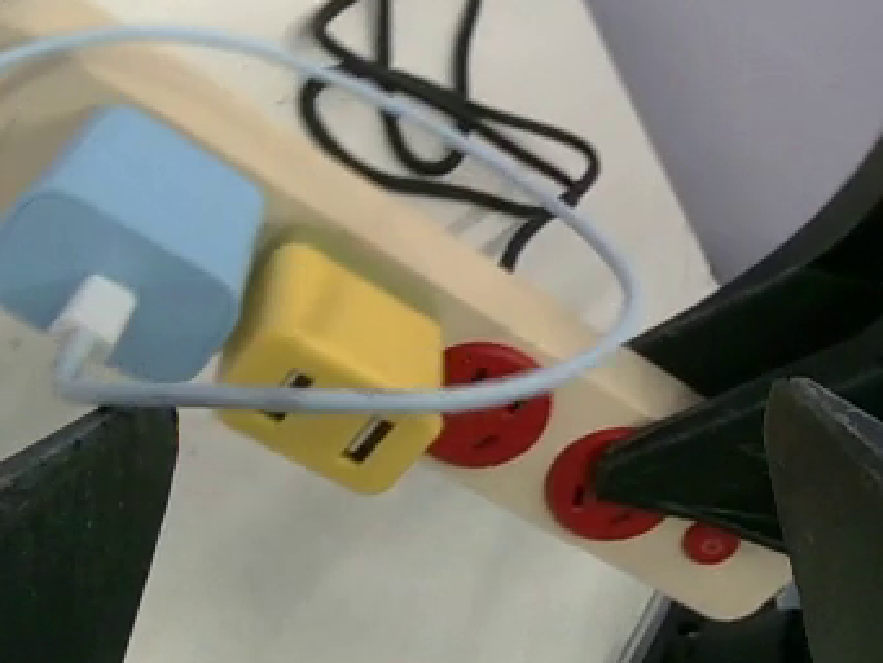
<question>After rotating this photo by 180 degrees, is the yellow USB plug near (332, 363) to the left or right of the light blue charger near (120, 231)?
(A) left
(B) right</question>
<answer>A</answer>
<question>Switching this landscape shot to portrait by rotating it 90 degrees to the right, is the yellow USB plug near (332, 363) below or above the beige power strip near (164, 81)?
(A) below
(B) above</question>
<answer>A</answer>
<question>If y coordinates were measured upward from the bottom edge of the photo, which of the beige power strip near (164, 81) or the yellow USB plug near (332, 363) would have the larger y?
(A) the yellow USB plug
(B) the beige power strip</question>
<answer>B</answer>
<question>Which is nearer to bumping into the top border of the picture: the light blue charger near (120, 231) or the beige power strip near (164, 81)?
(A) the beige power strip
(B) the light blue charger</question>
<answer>A</answer>
